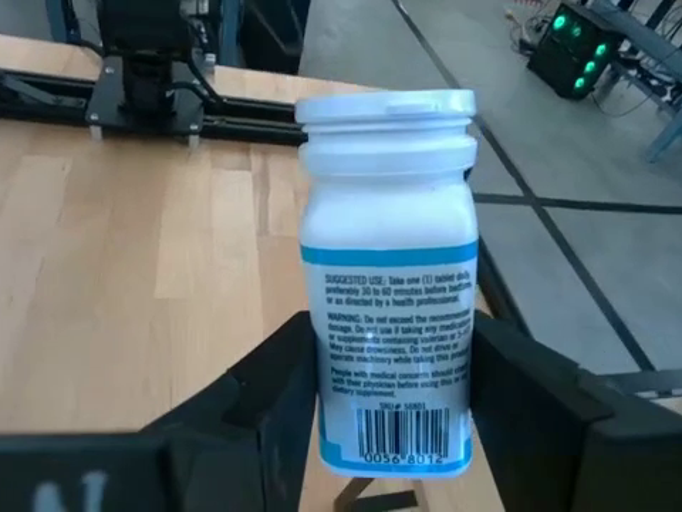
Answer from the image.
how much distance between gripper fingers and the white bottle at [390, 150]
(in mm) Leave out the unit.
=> 45
